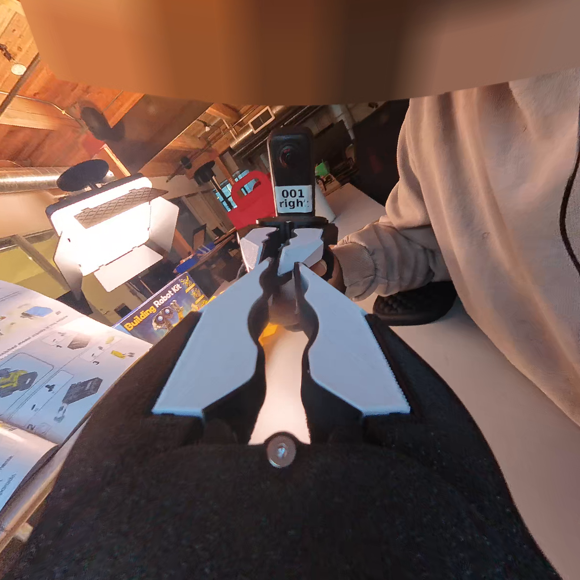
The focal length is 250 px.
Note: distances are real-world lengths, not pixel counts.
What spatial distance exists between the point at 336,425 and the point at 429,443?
0.075 feet

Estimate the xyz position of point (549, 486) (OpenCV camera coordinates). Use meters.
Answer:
(0.189, 0.143, 0.183)

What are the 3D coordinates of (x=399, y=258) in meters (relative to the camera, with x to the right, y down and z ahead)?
(0.161, -0.047, 0.372)

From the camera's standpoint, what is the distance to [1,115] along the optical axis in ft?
8.85

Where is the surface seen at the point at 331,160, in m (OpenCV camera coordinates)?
(0.812, -2.563, 4.995)

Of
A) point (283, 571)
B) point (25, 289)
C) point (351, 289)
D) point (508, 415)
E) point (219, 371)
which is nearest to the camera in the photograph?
point (283, 571)

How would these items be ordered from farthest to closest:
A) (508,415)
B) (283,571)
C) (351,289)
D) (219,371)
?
(351,289)
(508,415)
(219,371)
(283,571)

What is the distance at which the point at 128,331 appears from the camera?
24.91 inches

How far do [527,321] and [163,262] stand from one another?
0.84 m

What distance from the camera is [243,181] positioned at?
3.501 ft

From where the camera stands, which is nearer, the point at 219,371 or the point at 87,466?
the point at 87,466

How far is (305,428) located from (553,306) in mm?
292

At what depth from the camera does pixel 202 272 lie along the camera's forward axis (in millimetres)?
3314

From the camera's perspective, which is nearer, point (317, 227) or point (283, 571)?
point (283, 571)

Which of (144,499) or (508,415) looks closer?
(144,499)

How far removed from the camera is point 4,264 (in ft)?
10.93

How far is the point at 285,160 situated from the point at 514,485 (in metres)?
0.33

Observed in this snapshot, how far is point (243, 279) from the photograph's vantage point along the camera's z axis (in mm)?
117

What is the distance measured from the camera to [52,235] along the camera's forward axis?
3.92 meters

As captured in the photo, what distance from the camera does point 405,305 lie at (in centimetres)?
40.6

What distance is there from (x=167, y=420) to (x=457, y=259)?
0.31 metres

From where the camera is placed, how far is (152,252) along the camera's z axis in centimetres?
77.6

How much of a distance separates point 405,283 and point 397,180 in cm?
99.8
